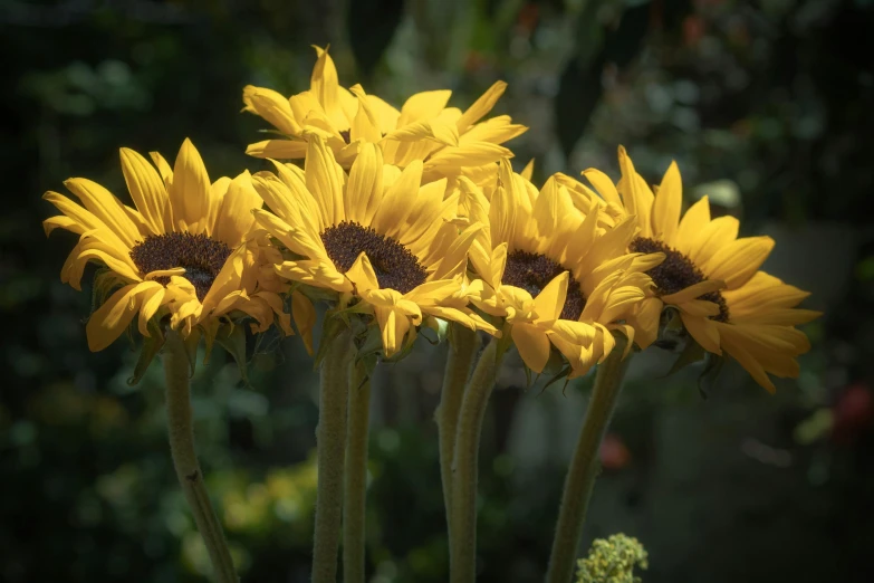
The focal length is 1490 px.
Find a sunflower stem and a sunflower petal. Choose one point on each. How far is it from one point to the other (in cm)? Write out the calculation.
Sunflower stem: at (190, 457), depth ≈ 74.2 cm
Sunflower petal: at (190, 190), depth ≈ 76.6 cm
Difference across the image ≈ 13.5 cm
Depth difference = 76.6 - 74.2 = 2.4 cm
Distance = √(difference across the image² + depth difference²) = √(13.5² + 2.4²) = 13.7 cm
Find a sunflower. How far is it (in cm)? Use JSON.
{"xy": [384, 125], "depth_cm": 83.9}
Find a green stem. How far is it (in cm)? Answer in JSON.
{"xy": [332, 456], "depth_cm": 72.6}
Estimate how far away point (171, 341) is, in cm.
71.8
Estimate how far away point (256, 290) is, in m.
0.708
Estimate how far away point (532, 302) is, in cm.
70.3
